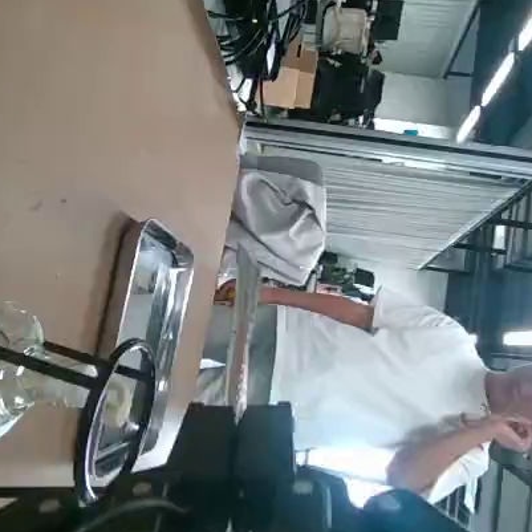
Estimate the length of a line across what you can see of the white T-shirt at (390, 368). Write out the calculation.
Physical size ≈ 56.5 cm
Edge pixels: (273, 370), (484, 367)
Apparent size = √((484 - 273)² + (370 - 367)²) = 211 px
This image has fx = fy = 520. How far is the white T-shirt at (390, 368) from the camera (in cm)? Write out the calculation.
Depth = focal length × physical size / apparent size = 520 × 56.5 / 211 = 139.2 cm
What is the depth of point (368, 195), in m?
5.06
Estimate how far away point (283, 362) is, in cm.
131.0
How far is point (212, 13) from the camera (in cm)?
67.7
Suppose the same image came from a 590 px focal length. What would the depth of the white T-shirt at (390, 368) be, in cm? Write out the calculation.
Depth = focal length × physical size / apparent size = 590 × 56.5 / 211 = 158.0 cm
